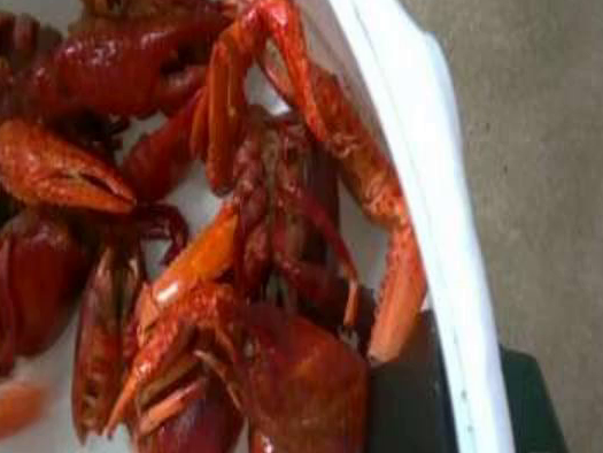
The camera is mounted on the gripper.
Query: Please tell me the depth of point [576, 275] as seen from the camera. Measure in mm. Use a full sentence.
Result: From the viewpoint of this photo, point [576, 275] is 648 mm away.
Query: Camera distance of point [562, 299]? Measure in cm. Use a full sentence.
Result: From the viewpoint of this photo, point [562, 299] is 65.8 cm away.
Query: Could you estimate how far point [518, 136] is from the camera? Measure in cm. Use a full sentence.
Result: The depth of point [518, 136] is 67.4 cm.
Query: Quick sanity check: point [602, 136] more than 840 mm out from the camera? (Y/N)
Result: N
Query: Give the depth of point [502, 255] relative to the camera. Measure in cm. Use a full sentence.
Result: The camera is separated from point [502, 255] by 69.3 cm.
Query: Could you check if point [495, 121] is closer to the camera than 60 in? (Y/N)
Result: Y
